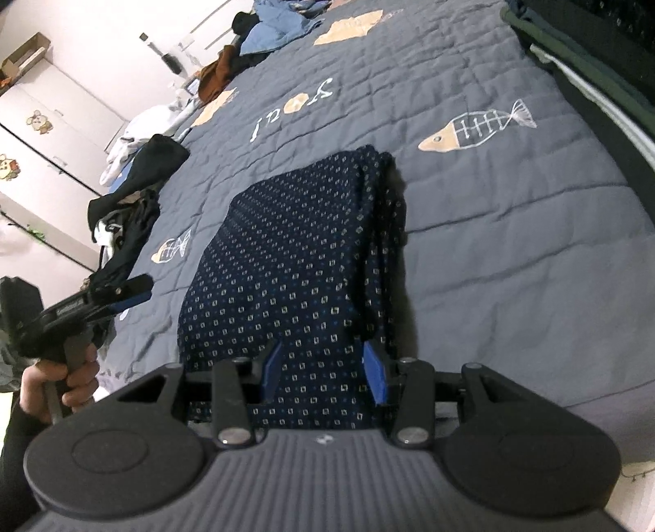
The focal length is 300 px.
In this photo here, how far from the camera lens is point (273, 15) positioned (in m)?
0.864

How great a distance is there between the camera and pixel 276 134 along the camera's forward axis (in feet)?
1.714

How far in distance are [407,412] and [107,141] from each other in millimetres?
2869

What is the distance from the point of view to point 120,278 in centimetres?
65.0

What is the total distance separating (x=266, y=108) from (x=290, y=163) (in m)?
0.275

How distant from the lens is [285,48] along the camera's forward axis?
82.8cm

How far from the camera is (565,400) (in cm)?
14.5

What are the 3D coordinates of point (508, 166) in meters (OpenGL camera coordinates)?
(0.174, 0.103, -0.238)

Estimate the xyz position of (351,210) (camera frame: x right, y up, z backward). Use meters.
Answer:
(0.023, 0.055, -0.257)

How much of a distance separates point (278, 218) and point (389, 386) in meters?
0.264

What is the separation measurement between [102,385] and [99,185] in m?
1.968

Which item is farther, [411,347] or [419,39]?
[419,39]

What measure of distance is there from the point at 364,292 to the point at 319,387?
0.077 m

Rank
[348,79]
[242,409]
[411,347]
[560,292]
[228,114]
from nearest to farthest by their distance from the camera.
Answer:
[242,409], [560,292], [411,347], [348,79], [228,114]

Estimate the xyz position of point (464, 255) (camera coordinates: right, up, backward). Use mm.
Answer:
(115, 15, -232)

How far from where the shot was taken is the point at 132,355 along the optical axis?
0.481m

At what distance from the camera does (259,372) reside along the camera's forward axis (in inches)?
3.68

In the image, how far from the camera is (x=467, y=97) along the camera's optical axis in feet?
0.994

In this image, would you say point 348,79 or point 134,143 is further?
point 134,143

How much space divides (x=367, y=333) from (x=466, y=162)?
0.200m

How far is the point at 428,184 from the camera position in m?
0.286

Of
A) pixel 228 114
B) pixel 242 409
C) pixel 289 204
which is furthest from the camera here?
pixel 228 114

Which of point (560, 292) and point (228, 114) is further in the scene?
point (228, 114)
